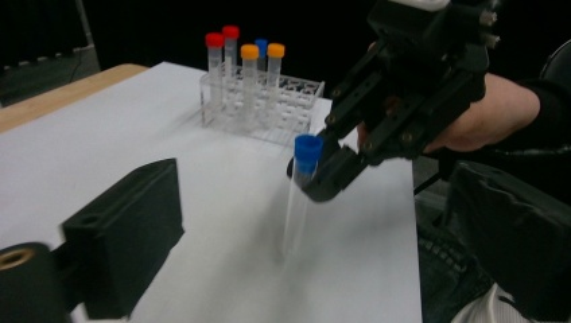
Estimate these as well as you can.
<question>Of the surface at (89, 18) and the surface at (47, 160), which one is farther from the camera? Reply in plain English.</question>
<answer>The surface at (89, 18), by depth.</answer>
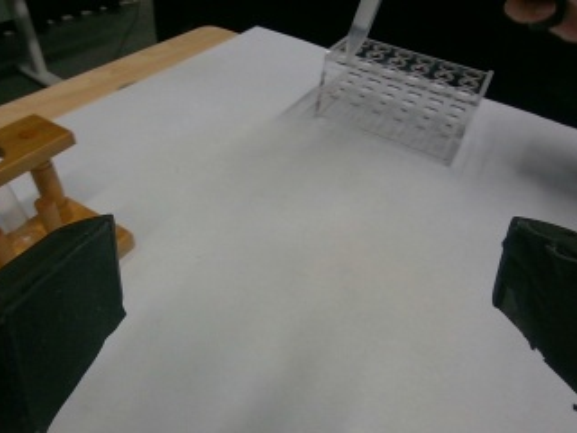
<question>Of the surface at (132, 190) and the surface at (18, 349), which one is farther from the camera? Reply in plain English.</question>
<answer>The surface at (132, 190), by depth.</answer>
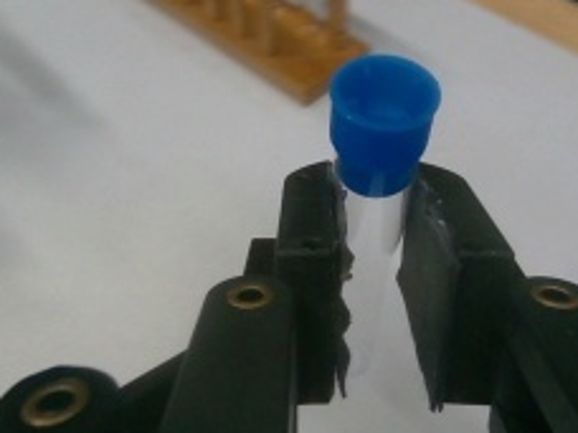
<question>Of the surface at (351, 11) and the surface at (452, 216), which one is farther from the camera? Reply in plain English.</question>
<answer>The surface at (351, 11), by depth.</answer>
